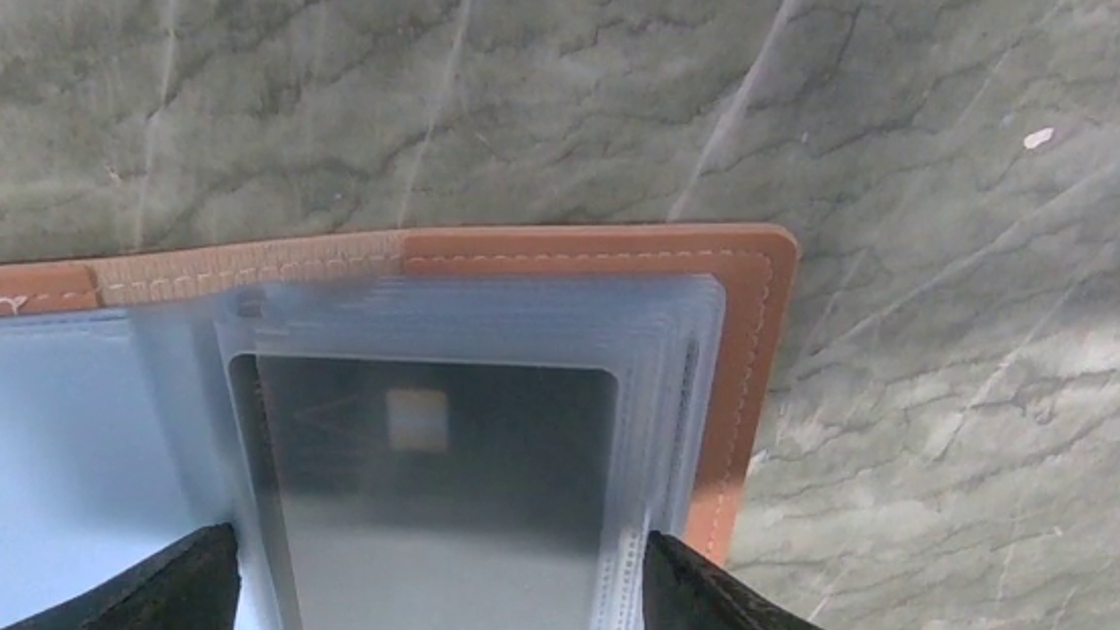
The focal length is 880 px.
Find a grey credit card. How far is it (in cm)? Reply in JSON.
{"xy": [429, 464], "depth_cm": 13.0}
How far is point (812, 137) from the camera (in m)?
0.127
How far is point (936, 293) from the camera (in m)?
0.147
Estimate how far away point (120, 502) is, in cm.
13.8
